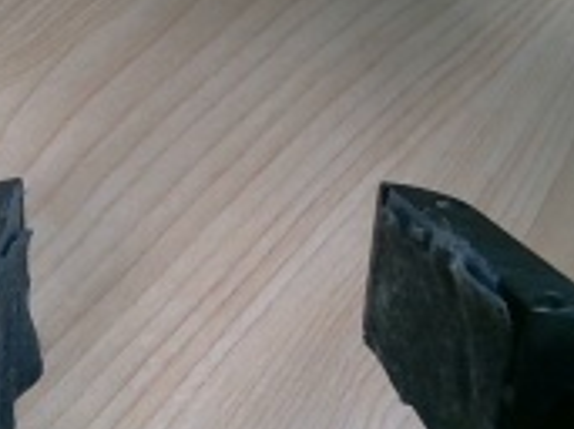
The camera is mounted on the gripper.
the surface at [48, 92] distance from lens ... 16.7cm
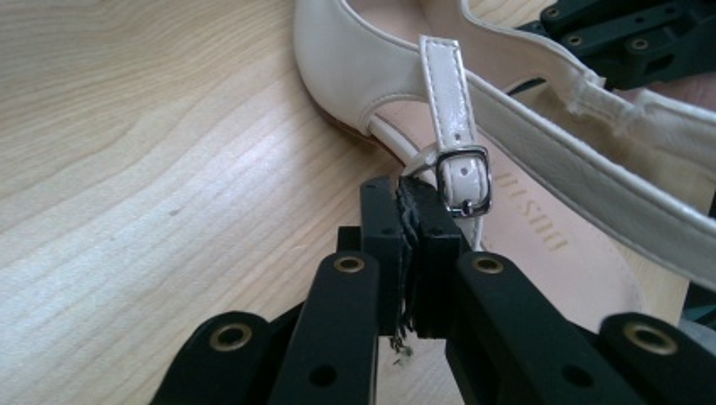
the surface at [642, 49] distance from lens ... 13.9cm
